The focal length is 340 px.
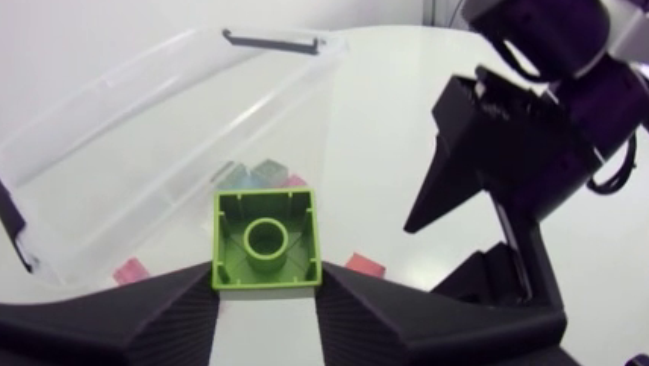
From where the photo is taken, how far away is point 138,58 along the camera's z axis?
28.4 centimetres

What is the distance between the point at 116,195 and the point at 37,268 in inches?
7.79

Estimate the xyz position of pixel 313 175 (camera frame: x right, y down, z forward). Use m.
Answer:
(-0.011, -0.008, 0.344)

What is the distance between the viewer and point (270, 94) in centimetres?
20.3

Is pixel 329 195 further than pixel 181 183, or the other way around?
pixel 329 195

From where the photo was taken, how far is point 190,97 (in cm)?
35.1

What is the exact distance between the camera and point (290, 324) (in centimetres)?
27.5

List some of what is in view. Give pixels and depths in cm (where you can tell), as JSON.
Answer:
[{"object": "container", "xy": [159, 111]}, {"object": "lime brick", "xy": [267, 239], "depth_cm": 10.5}]

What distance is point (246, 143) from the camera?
193mm

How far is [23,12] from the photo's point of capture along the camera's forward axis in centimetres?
31.1

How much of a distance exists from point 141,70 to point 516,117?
1.037 feet

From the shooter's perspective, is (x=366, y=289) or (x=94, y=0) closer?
(x=366, y=289)

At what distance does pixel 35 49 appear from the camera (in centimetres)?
35.5

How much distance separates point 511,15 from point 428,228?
0.257 meters

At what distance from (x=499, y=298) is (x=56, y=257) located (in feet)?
0.717

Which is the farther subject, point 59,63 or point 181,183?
point 59,63

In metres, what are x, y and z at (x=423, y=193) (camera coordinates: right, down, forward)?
(0.077, 0.008, 0.258)

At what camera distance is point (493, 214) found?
358 millimetres
